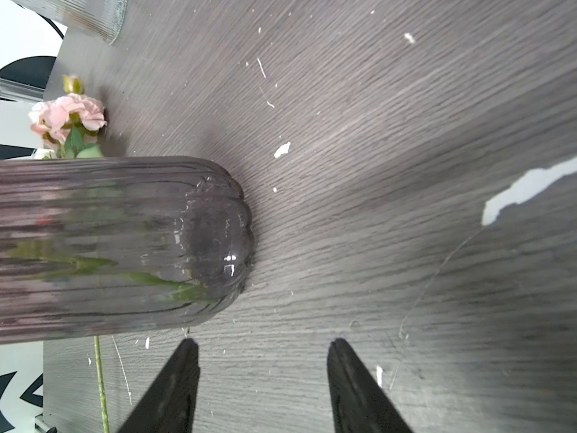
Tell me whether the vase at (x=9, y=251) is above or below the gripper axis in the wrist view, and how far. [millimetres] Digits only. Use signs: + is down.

-3

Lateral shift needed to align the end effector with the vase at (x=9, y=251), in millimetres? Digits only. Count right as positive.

-114

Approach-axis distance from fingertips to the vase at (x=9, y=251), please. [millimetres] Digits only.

43

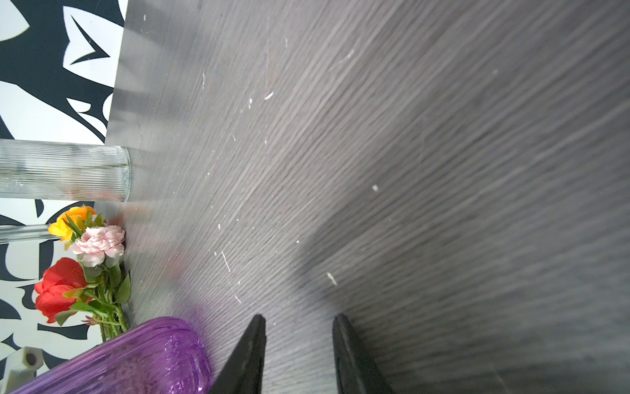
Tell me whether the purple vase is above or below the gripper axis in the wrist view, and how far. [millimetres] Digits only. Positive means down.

+90

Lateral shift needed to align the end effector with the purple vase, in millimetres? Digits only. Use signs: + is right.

-112

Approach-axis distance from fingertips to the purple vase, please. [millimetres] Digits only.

37

